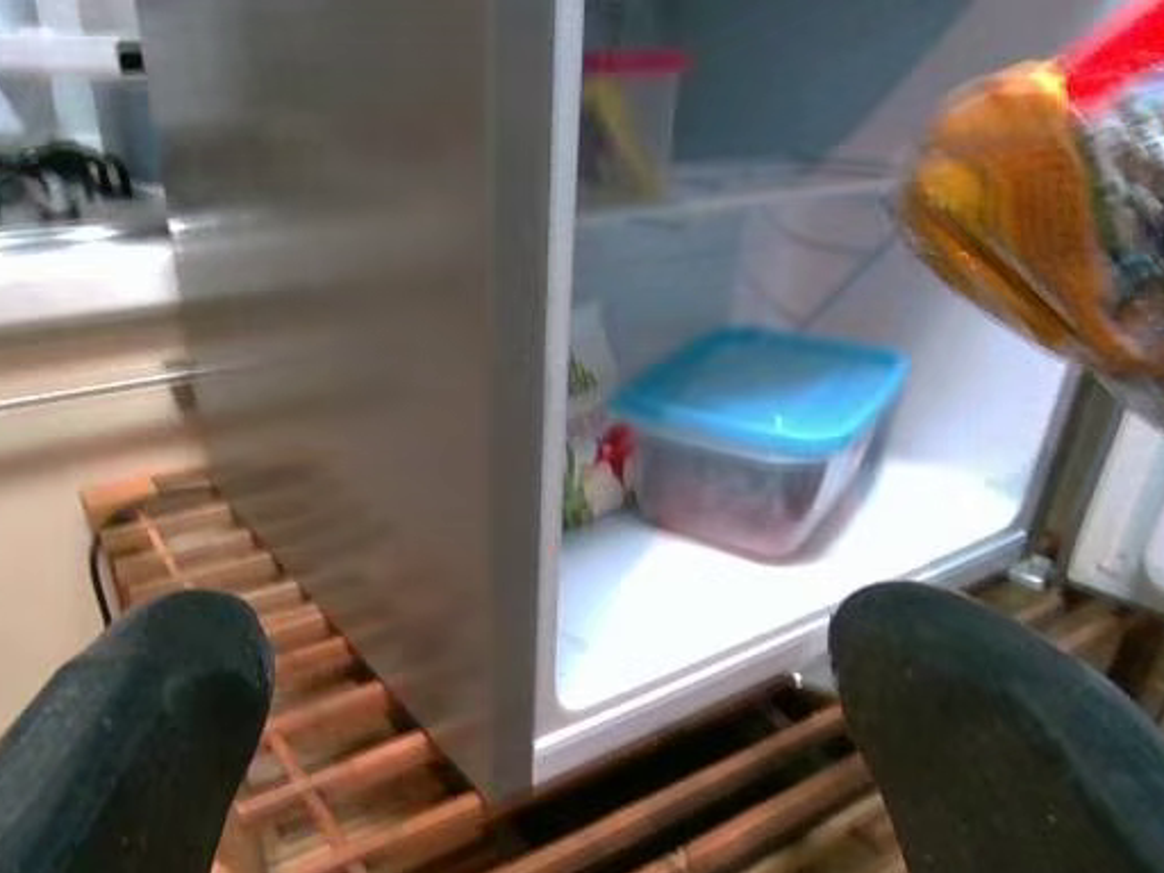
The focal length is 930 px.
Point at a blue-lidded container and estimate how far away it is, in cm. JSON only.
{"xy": [755, 421], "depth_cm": 48.3}
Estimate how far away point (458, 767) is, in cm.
41.4
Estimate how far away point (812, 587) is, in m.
0.494
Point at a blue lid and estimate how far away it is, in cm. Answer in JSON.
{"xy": [826, 396], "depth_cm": 51.5}
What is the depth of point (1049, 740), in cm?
6.9
